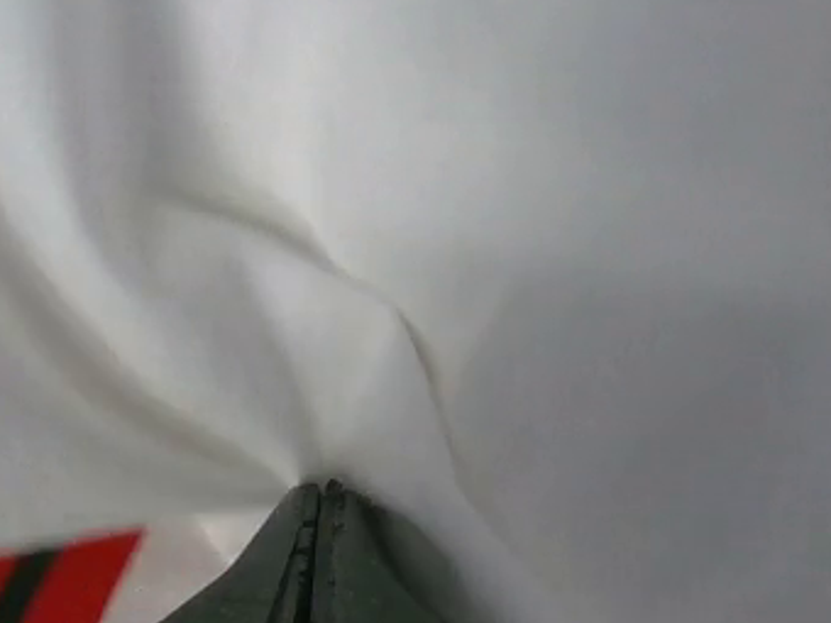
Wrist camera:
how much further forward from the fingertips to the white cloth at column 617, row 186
0.020 m
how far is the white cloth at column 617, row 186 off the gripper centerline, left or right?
0.039 m to the right
